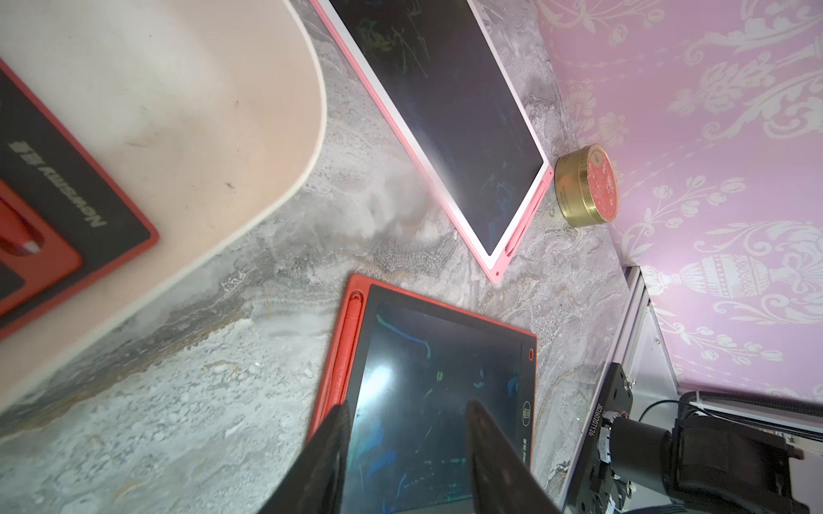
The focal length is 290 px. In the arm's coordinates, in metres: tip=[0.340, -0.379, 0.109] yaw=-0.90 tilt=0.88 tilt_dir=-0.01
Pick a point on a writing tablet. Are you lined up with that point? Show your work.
Writing tablet: pixel (418, 356)
Spot straight below the gripper: (310, 367)
Offset right in the picture ≈ 0.078 m
Offset up in the picture ≈ -0.001 m
Picture right, in the arm's axes = (cos(yaw), sin(yaw)) = (cos(-0.90), sin(-0.90)) = (0.622, -0.783)
Picture up, in the arm's axes = (-sin(yaw), cos(yaw)) = (0.783, 0.622)
Move = offset right × picture right + offset up × picture up = 0.078 × (0.622, -0.783) + (-0.001) × (0.783, 0.622) = (0.048, -0.062) m
Goal = tip + move = (0.340, -0.379) + (0.048, -0.062) = (0.388, -0.441) m
Length of the move = √(0.048² + (-0.062)²) = 0.078 m
Lined up (within 0.02 m)? 0.078 ≥ 0.02, so no
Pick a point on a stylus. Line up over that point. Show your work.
Stylus: pixel (355, 300)
Spot straight below the gripper: (310, 367)
Offset right in the picture ≈ 0.026 m
Offset up in the picture ≈ 0.037 m
Picture right, in the arm's axes = (cos(yaw), sin(yaw)) = (cos(-0.90), sin(-0.90)) = (0.622, -0.783)
Picture up, in the arm's axes = (-sin(yaw), cos(yaw)) = (0.783, 0.622)
Move = offset right × picture right + offset up × picture up = 0.026 × (0.622, -0.783) + 0.037 × (0.783, 0.622) = (0.045, 0.003) m
Goal = tip + move = (0.340, -0.379) + (0.045, 0.003) = (0.385, -0.376) m
Length of the move = √(0.045² + 0.003²) = 0.045 m
Already lined up (within 0.02 m)? 0.045 ≥ 0.02, so no
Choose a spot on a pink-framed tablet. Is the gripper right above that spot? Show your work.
Pink-framed tablet: pixel (418, 50)
Spot straight below the gripper: (310, 367)
Offset right in the picture ≈ 0.077 m
Offset up in the picture ≈ 0.238 m
Picture right, in the arm's axes = (cos(yaw), sin(yaw)) = (cos(-0.90), sin(-0.90)) = (0.622, -0.783)
Picture up, in the arm's axes = (-sin(yaw), cos(yaw)) = (0.783, 0.622)
Move = offset right × picture right + offset up × picture up = 0.077 × (0.622, -0.783) + 0.238 × (0.783, 0.622) = (0.234, 0.088) m
Goal = tip + move = (0.340, -0.379) + (0.234, 0.088) = (0.574, -0.291) m
Length of the move = √(0.234² + 0.088²) = 0.250 m
Lined up (within 0.02 m)? 0.250 ≥ 0.02, so no
